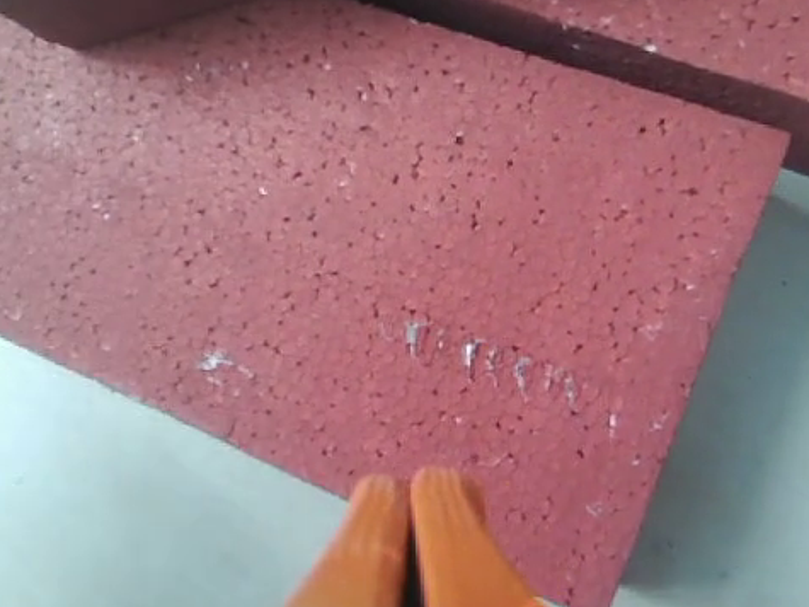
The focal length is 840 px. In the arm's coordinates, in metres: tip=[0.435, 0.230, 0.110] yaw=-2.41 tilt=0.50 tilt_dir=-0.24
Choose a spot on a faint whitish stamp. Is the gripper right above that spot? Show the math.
Faint whitish stamp: pixel (498, 365)
Where the gripper would land: (507, 473)
Gap right in the image ≈ -0.002 m
Gap up in the image ≈ 0.025 m
Image right, in the arm's axes = (cos(yaw), sin(yaw)) = (cos(-2.41), sin(-2.41)) = (-0.744, -0.668)
Image up, in the arm's axes = (-sin(yaw), cos(yaw)) = (0.668, -0.744)
Move = gap right * image right + gap up * image up = -0.002 * (-0.744, -0.668) + 0.025 * (0.668, -0.744) = (0.018, -0.017) m
Goal = tip + move = (0.435, 0.230) + (0.018, -0.017) = (0.453, 0.213) m
Length of the move = sqrt(0.018^2 + (-0.017)^2) = 0.025 m
Lined up (within 0.02 m)? 0.025 >= 0.02, so no
